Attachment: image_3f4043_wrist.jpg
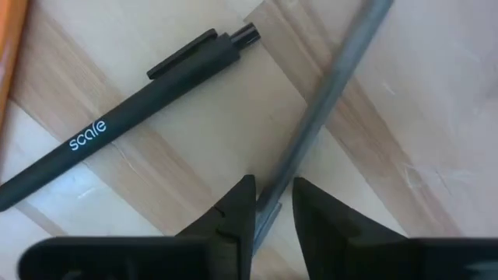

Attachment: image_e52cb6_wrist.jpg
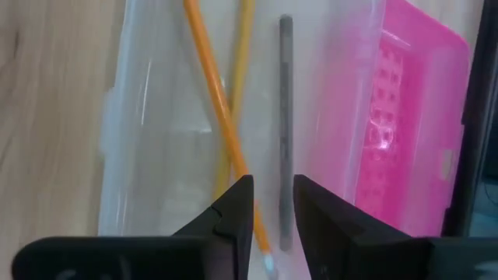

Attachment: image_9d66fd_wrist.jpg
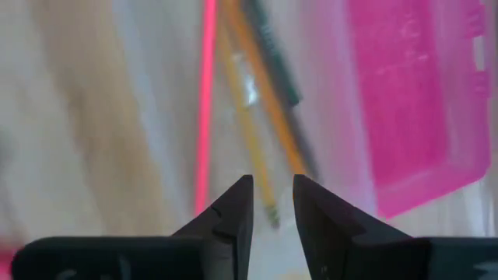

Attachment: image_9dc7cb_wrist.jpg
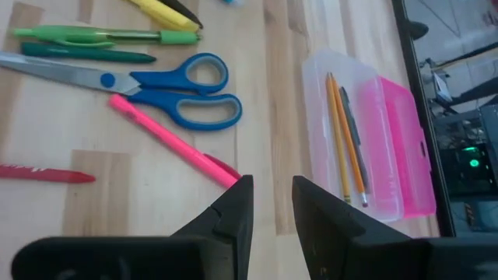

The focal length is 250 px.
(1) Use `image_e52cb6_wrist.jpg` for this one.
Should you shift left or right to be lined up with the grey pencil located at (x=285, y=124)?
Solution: right
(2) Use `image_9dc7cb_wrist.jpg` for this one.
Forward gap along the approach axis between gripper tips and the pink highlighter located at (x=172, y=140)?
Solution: 9.6 centimeters
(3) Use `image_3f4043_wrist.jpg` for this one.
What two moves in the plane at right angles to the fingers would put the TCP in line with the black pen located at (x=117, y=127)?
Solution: 5.9 centimeters to the left, 2.8 centimeters up
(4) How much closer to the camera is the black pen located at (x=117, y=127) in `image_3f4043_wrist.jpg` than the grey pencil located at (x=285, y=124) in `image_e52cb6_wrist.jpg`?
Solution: 7.6 centimeters
